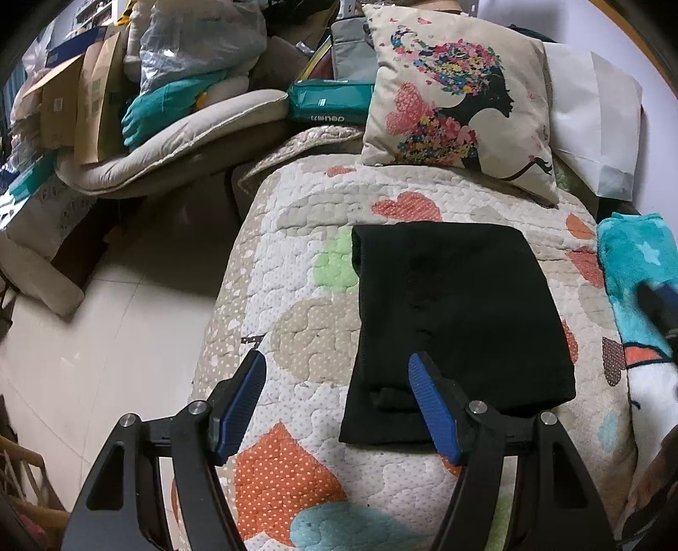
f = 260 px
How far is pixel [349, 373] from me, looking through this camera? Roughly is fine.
Close to 195 millimetres.

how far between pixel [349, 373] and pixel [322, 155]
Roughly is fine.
I'd say 367 millimetres.

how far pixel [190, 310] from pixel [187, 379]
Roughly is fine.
About 199 millimetres apart.

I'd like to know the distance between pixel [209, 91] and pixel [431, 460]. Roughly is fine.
Roughly 686 millimetres.

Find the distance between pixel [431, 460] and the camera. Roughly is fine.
Roughly 153 millimetres from the viewpoint.

